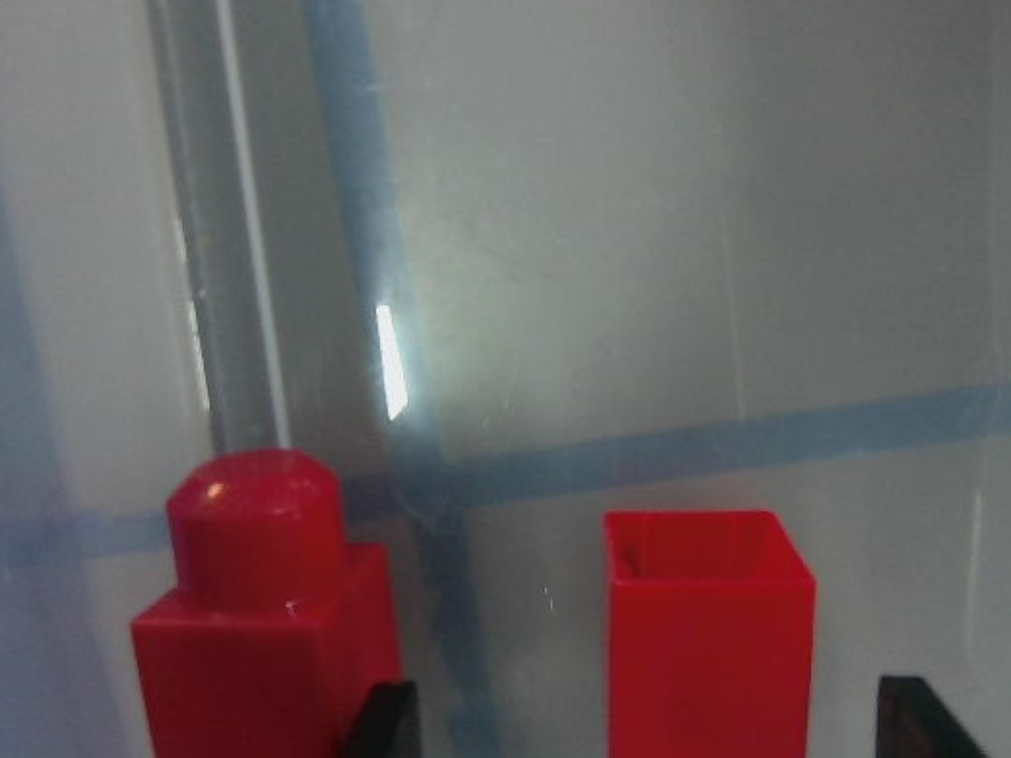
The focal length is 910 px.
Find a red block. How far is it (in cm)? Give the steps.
Location: (265, 649)
Edges: (138, 658), (393, 612)
Size in pixels = sqrt((393 - 138)^2 + (658 - 612)^2) = 259 px
Real size ≈ 4.2 cm
Depth = focal length * real size / size in pixels = 910 * 4.2 / 259 = 14.8 cm
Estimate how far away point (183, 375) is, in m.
0.17
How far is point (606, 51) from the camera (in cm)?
15.7
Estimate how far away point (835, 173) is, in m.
0.16
